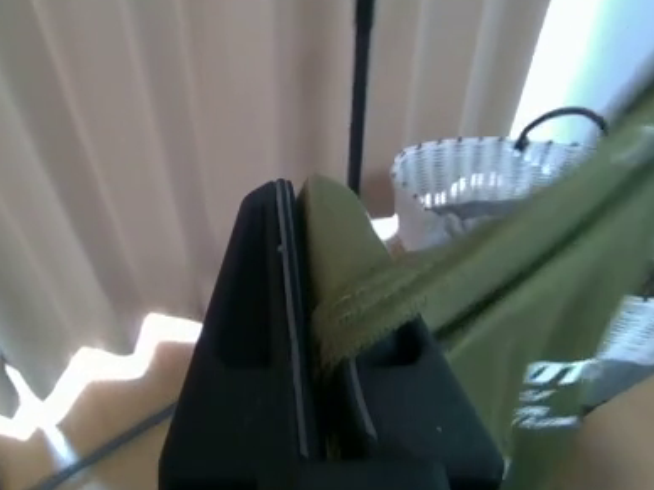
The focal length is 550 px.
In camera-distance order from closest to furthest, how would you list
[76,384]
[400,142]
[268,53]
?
[268,53] → [76,384] → [400,142]

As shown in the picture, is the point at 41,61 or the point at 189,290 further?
the point at 189,290

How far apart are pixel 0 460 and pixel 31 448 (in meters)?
0.058

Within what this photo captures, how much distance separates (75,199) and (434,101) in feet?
2.697

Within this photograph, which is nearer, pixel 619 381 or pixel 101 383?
pixel 619 381

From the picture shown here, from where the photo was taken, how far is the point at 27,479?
98.0cm

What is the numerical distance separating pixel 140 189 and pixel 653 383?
1.088 meters

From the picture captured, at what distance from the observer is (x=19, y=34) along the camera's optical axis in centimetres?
66.9

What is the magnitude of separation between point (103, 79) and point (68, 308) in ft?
1.538

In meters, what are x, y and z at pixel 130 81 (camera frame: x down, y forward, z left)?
(-0.246, 0.783, 0.296)

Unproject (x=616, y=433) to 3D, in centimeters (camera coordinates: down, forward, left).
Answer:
(35.5, 112.3, -53.7)

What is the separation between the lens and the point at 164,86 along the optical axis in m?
0.835

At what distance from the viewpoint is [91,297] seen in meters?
0.995

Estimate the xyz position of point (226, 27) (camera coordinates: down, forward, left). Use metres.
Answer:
(-0.344, 0.839, 0.160)

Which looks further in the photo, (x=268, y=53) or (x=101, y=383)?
(x=101, y=383)

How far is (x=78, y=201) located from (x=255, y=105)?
13.73 inches

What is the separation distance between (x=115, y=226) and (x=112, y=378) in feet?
1.220

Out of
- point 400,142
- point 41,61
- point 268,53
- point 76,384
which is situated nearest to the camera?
point 41,61

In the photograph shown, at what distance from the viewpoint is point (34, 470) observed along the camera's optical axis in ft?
3.249

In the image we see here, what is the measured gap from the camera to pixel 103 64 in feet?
2.469

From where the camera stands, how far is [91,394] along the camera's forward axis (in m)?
1.106

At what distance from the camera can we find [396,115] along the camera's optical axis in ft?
4.045

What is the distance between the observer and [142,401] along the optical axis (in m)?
1.106
